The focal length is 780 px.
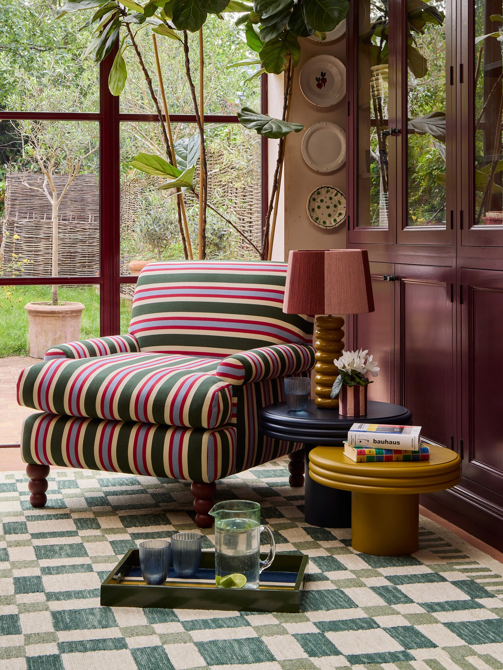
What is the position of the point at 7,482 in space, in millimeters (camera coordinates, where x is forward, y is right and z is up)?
(3285, -1030, -620)

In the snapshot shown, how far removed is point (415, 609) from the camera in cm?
200

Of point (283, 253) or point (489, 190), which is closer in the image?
point (489, 190)

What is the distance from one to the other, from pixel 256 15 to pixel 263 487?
7.12 ft

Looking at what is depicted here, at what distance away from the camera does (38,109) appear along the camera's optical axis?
3977 millimetres

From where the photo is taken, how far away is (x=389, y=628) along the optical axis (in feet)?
6.20

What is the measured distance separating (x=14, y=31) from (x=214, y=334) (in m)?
1.97

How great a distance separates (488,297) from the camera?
2523 mm

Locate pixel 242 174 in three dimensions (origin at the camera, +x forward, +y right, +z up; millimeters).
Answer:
(4301, -50, 886)

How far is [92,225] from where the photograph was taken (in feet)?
13.6

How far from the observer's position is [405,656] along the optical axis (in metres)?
1.75

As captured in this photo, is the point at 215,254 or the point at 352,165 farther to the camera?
the point at 215,254

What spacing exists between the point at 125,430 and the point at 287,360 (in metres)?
0.67

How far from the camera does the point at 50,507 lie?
9.59ft

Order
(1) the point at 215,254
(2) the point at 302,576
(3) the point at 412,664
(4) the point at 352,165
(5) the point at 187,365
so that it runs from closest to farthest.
1. (3) the point at 412,664
2. (2) the point at 302,576
3. (5) the point at 187,365
4. (4) the point at 352,165
5. (1) the point at 215,254

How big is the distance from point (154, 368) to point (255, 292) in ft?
2.04

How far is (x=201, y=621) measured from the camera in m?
1.94

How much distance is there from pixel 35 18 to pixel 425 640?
3.47m

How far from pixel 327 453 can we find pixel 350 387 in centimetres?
26

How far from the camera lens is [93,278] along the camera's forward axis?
13.6 ft

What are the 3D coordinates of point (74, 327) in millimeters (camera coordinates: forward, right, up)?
(4164, -947, 38)

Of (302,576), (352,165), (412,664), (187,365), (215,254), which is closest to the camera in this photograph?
(412,664)
